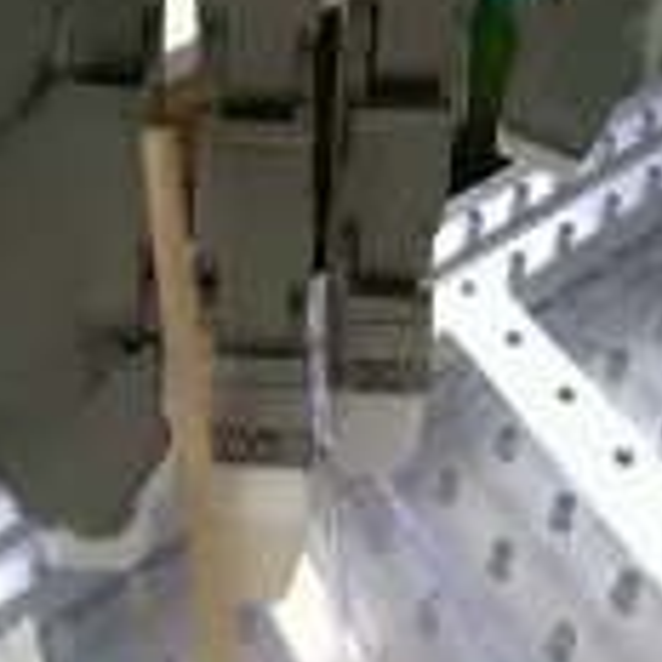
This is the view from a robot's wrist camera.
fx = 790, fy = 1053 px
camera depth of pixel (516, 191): 35cm
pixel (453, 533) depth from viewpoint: 26cm
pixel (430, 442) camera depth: 28cm
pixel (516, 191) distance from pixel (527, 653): 17cm
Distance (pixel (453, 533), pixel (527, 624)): 3cm
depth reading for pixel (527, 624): 24cm
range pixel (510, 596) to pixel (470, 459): 4cm
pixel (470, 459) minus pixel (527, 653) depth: 4cm
